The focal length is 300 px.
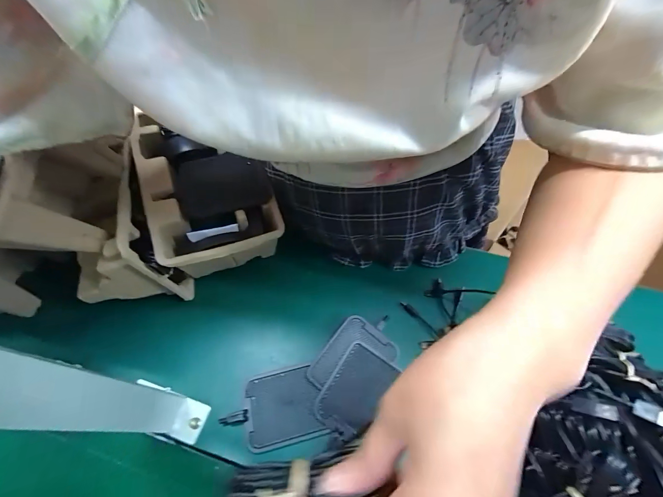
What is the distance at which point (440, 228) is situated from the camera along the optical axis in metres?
0.369

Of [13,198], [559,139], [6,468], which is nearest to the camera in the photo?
[559,139]

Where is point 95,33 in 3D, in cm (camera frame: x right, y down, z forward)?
(-11.2, -10.2, 14.4)

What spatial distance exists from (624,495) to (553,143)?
0.293 m

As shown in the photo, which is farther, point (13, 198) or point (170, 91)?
point (13, 198)

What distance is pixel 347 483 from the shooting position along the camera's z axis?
0.486ft

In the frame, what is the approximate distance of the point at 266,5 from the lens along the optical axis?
146 mm

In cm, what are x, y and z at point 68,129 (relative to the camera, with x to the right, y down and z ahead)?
(-20.2, -9.2, 23.3)

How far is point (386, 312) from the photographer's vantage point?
40.9 cm

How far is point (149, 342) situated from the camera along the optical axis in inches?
15.35

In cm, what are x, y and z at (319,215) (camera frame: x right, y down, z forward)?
(-1.4, -3.9, 36.4)

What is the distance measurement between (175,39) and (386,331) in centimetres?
35.6

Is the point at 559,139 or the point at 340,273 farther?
the point at 340,273

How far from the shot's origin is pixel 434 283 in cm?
42.5

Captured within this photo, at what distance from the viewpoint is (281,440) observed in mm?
334

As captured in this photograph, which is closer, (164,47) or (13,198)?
(164,47)

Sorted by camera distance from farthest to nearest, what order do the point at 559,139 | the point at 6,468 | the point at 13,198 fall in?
1. the point at 6,468
2. the point at 13,198
3. the point at 559,139

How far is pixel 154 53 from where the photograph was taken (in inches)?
6.31

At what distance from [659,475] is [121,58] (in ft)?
1.534

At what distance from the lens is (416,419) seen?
12.5 centimetres

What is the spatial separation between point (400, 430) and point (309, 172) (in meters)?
0.243

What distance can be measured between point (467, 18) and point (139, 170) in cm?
36.8

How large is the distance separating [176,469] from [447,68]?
1.492 feet
